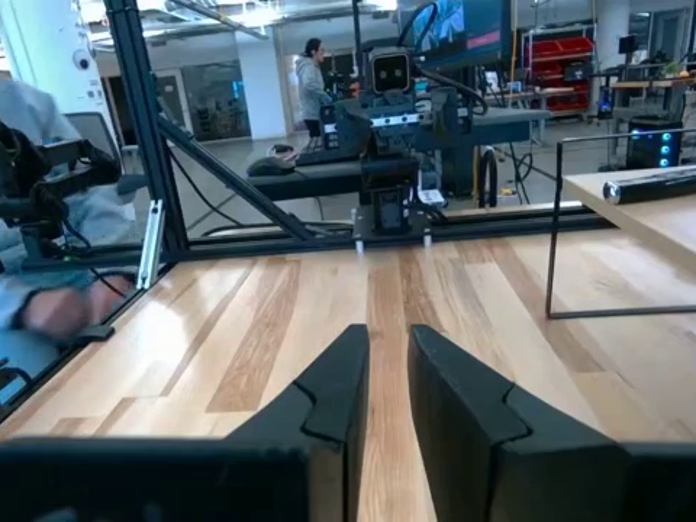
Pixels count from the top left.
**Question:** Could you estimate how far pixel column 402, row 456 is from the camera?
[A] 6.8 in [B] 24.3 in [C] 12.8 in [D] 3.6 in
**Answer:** C

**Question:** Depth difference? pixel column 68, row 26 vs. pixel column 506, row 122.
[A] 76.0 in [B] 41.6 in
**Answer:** A

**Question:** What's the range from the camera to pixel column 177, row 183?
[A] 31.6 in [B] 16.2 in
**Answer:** A

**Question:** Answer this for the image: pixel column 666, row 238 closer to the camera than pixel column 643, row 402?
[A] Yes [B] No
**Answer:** A

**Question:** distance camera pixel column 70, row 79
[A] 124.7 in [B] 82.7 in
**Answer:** A

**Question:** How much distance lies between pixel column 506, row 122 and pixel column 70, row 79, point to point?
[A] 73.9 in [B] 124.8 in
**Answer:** B

